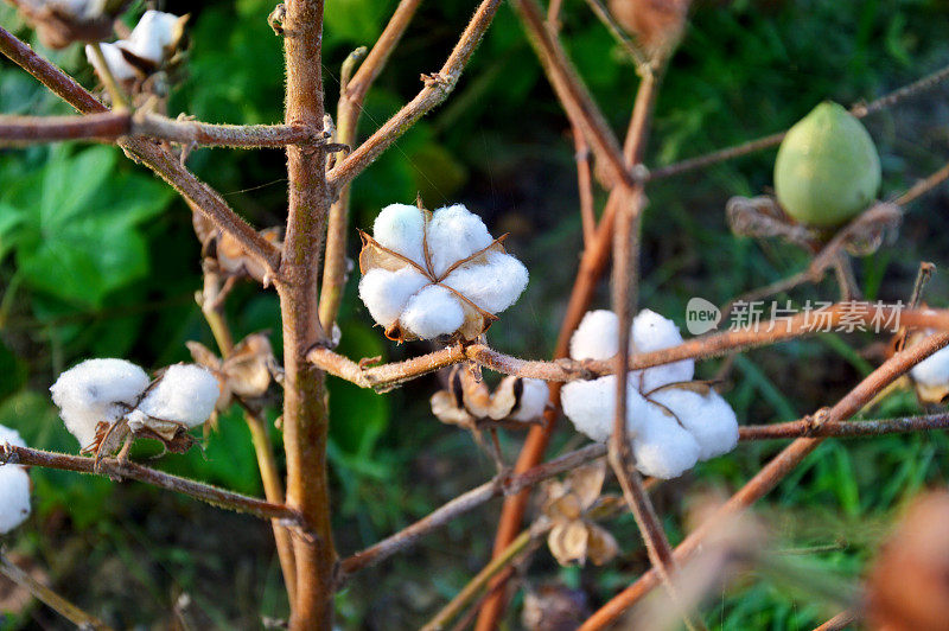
Q1. For the cotton seed pod at (435, 274) and the green unopened cotton boll at (827, 167), which is farther from the camera? Answer in a sentence.
A1. I'd go with the green unopened cotton boll.

Q2. For the thin branch at (464, 507) and the spot at pixel (408, 307), which is farther from the camera? Answer in a sentence.
A2. I'd go with the thin branch at (464, 507).

Q3. How far away does the spot at pixel (597, 413) sit from the point where this was shot? Tell me briefly.
A3. 0.517 m from the camera.

Q4. Calculate the distance from the cotton seed pod at (435, 274) to the green unopened cotton boll at (827, 167). Tell me briefly.
A4. Roughly 0.192 m.

Q5. What's the depth of the spot at pixel (815, 128) in this frame? Tell me briefly.
A5. Somewhere near 0.559 m.

